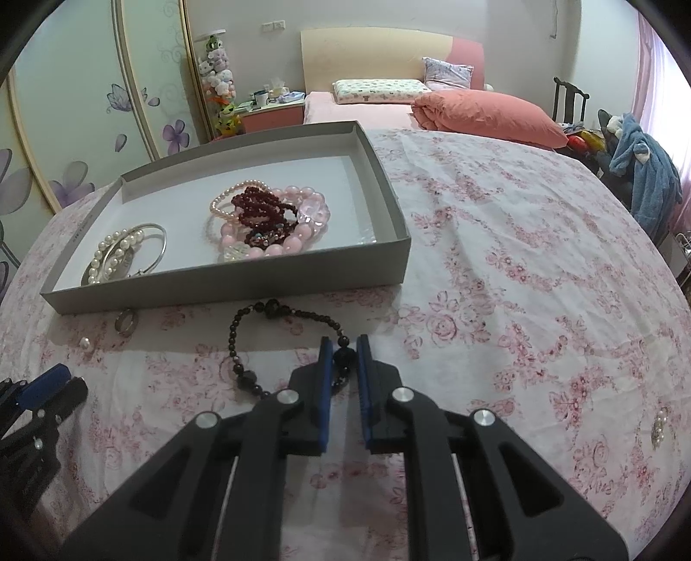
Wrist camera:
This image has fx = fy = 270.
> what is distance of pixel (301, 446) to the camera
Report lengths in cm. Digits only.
6.5
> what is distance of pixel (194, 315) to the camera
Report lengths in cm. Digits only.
14.6
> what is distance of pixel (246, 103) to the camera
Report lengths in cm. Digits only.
159.4
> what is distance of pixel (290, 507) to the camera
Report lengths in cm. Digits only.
8.2
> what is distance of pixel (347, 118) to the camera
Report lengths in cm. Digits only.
123.0
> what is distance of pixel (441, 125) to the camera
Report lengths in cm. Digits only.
96.9
